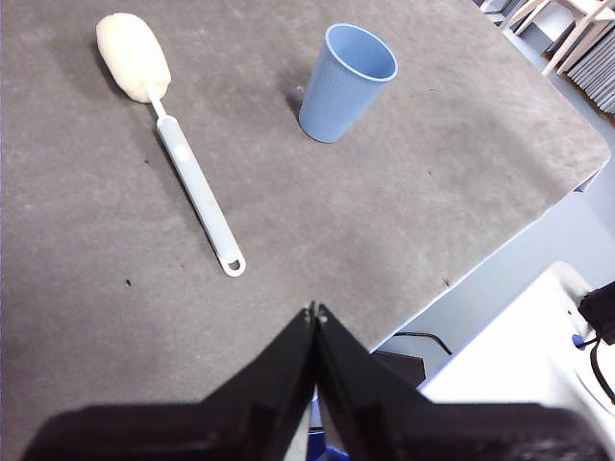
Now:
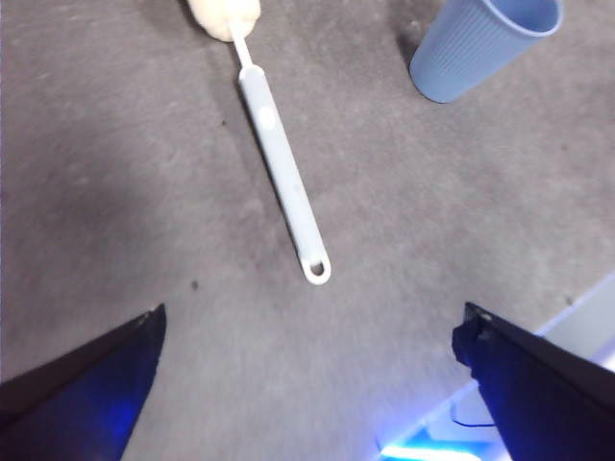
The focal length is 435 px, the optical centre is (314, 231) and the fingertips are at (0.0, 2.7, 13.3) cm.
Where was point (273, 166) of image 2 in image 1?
[190, 189]
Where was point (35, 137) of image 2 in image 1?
out of view
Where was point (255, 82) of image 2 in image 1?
[170, 127]
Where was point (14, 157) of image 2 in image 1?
out of view
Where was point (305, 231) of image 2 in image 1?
[221, 237]
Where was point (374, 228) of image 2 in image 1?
[280, 234]
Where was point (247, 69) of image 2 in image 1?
[163, 119]
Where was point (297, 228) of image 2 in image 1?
[214, 234]
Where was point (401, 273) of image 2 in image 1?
[306, 266]
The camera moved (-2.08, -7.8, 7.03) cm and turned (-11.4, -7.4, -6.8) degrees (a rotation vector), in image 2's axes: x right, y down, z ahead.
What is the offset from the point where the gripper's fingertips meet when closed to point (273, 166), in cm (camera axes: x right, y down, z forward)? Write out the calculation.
In image 1: (190, 189)
Lens distortion: small
Without the rotation = (190, 189) rotated by (11.4, 7.4, 6.8) degrees = (256, 90)
Disparity in y = 90 - 166 = -76 px
Pixels from centre = 90 - 231 = -141 px
Depth = (focal length * move down - pixels from centre * move ahead) / disparity = (435 * (-7.8) - (-141) * 7.03) / (-76) = (-3393 - (-991.23)) / (-76) = -2401.77 / (-76) = 31.6 cm
Right of the camera = (x - centre x) * depth / focal length = (273 - 314) * 31.6 / 435 = -3.0 cm
Down from the camera = (y - centre y) * depth / focal length = (166 - 231) * 31.6 / 435 = -4.7 cm
Offset = (right, down, depth) - fingertips = (-3.0, -4.7, 31.6) - (0.0, 2.7, 13.3) = (-3.0, -7.4, 18.3) cm
Between the fingers? no
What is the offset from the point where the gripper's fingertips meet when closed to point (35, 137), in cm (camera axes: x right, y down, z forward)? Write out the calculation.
In image 1: out of view, so can't triangulate
Depth ~ 27.4 cm
Right of the camera = (x - centre x) * depth / focal length = (35 - 314) * 27.4 / 435 = -17.6 cm
Down from the camera = (y - centre y) * depth / focal length = (137 - 231) * 27.4 / 435 = -5.9 cm
Offset = (right, down, depth) - fingertips = (-17.6, -5.9, 27.4) - (0.0, 2.7, 13.3) = (-17.6, -8.6, 14.1) cm
Between the fingers? no
